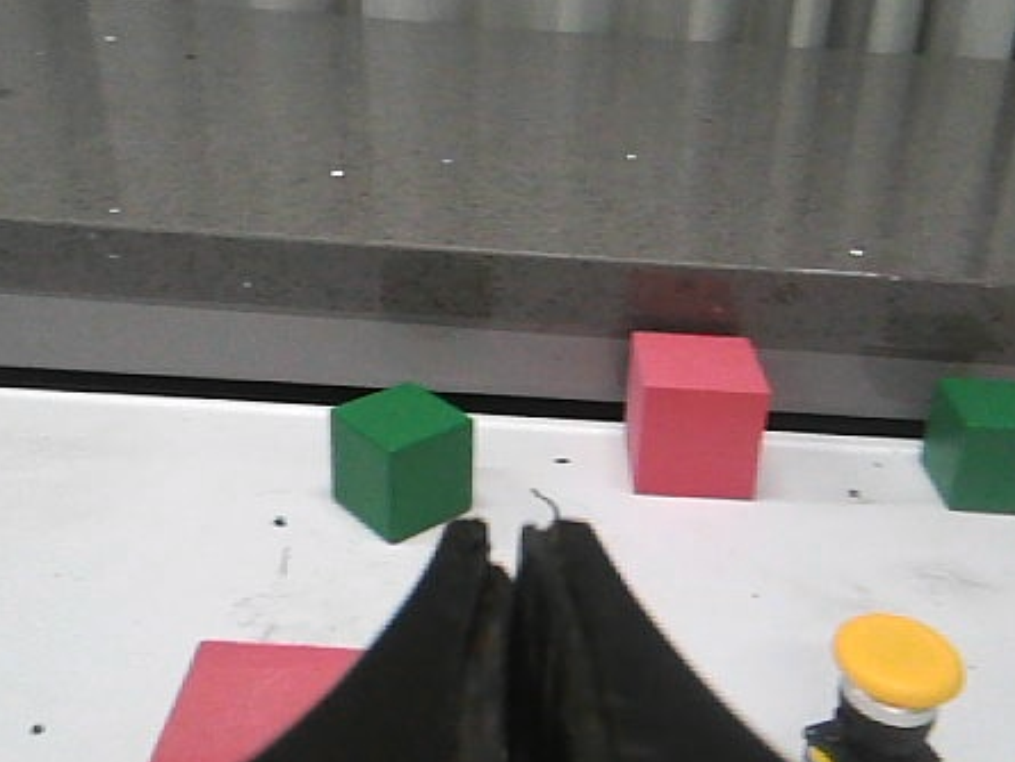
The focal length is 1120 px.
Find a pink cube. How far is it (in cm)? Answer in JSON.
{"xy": [699, 398], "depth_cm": 51.8}
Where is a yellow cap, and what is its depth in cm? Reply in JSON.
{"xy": [890, 658], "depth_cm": 33.6}
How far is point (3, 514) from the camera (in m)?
0.495
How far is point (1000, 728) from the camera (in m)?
0.418
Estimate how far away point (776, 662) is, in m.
0.443
